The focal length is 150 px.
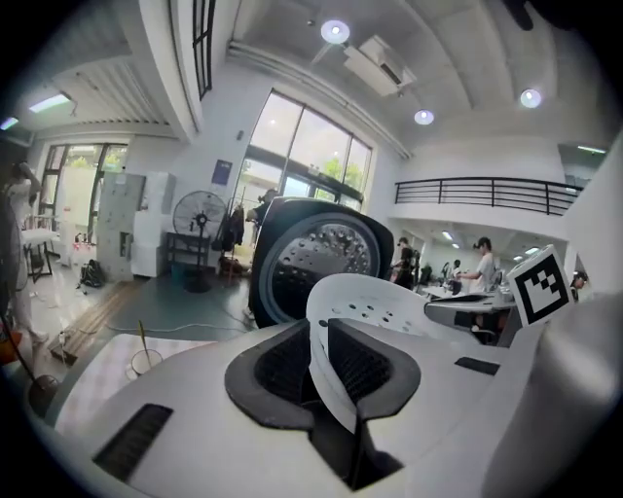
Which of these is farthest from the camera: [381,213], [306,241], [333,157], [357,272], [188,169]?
[381,213]

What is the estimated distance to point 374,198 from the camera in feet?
14.165

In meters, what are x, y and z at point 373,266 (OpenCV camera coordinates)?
(0.112, 0.037, 0.280)

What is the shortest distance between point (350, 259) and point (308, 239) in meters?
0.091

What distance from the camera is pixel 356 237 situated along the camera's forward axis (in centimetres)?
24.6

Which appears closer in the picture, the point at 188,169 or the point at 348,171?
the point at 188,169

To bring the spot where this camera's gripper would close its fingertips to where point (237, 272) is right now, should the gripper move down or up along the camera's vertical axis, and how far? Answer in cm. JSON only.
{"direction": "down", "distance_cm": 41.0}

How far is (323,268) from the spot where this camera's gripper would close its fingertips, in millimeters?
132

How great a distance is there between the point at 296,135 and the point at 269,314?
398.3cm

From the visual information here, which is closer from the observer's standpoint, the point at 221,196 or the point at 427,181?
the point at 221,196

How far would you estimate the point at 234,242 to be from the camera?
2356mm

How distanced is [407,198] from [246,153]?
481.4cm

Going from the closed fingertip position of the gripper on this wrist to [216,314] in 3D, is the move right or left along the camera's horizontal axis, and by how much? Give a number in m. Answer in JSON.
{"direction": "left", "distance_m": 1.192}

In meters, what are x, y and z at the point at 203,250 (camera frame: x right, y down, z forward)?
(-2.073, 0.043, 2.331)

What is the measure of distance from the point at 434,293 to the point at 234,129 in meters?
4.389

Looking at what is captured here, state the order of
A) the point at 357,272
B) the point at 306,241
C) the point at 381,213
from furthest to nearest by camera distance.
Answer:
the point at 381,213 > the point at 357,272 > the point at 306,241

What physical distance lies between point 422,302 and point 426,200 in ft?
16.564

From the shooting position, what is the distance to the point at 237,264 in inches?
99.28

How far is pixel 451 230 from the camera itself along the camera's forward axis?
12.674 ft

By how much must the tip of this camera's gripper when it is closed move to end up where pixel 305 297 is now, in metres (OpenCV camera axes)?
(-0.027, 0.030, 0.132)

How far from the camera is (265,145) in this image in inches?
107.16

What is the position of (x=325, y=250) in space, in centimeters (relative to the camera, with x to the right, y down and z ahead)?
(1.4, 0.4, 23.2)

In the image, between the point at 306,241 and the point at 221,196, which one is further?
the point at 221,196

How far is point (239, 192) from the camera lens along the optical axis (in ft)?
8.870

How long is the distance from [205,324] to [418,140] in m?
7.119

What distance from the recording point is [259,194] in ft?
9.618

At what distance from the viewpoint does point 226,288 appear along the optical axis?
2.099 m
